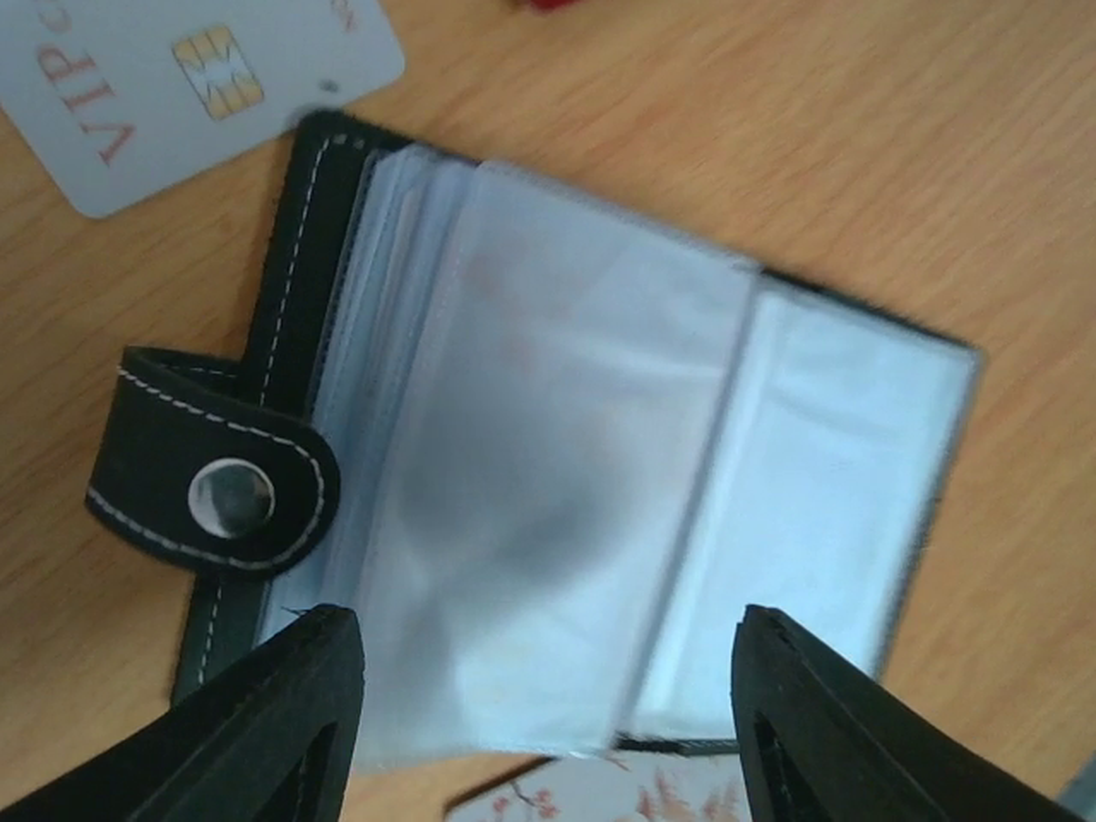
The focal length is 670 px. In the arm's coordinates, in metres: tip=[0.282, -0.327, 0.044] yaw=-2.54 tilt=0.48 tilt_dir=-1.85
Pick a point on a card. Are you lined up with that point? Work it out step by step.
Card: at (131, 95)
Going straight down, the gripper lands at: (499, 582)
Gap right in the picture ≈ -0.052 m
Gap up in the picture ≈ 0.077 m
Picture right, in the arm's axes = (cos(yaw), sin(yaw)) = (cos(-2.54), sin(-2.54)) = (-0.824, -0.566)
Picture up, in the arm's axes = (-sin(yaw), cos(yaw)) = (0.566, -0.824)
Move = gap right · picture right + gap up · picture up = -0.052 · (-0.824, -0.566) + 0.077 · (0.566, -0.824) = (0.086, -0.034) m
Goal = tip + move = (0.282, -0.327) + (0.086, -0.034) = (0.368, -0.361) m
Length of the move = √(0.086² + (-0.034)²) = 0.092 m
Lined up (within 0.02 m)? 0.092 ≥ 0.02, so no
